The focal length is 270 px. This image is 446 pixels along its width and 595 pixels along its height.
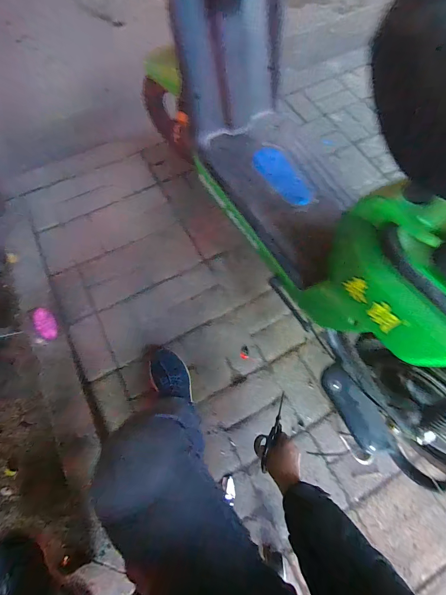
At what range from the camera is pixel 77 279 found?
92.4 cm

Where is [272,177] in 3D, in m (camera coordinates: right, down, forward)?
(0.116, -0.281, 0.634)

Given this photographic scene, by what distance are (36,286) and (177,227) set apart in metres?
0.516

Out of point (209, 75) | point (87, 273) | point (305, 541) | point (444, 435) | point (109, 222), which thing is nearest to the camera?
point (305, 541)

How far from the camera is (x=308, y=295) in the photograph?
536 mm

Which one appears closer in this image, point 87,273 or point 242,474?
point 242,474

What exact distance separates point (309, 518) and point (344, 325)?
0.310 m

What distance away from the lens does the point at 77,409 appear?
74.4 cm

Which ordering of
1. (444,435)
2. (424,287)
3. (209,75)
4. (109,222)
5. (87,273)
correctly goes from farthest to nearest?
(109,222) → (87,273) → (209,75) → (444,435) → (424,287)

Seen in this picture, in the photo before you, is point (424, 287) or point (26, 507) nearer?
point (424, 287)

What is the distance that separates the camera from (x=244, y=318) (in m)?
0.864

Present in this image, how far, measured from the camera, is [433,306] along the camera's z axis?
33.4 cm

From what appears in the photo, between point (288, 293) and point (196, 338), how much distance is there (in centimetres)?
36.1

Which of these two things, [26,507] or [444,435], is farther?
[26,507]

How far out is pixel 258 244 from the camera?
617 millimetres

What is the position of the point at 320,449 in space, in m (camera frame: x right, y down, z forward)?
(0.263, 0.409, 0.731)

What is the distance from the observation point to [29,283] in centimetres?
89.8

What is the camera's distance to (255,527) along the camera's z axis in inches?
26.34

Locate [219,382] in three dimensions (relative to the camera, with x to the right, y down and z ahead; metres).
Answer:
(-0.010, 0.250, 0.798)

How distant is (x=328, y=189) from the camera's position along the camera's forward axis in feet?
2.033

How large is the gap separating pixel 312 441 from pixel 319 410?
0.083 meters

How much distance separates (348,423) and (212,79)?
77.2 centimetres

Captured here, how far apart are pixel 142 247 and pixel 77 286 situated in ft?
0.835
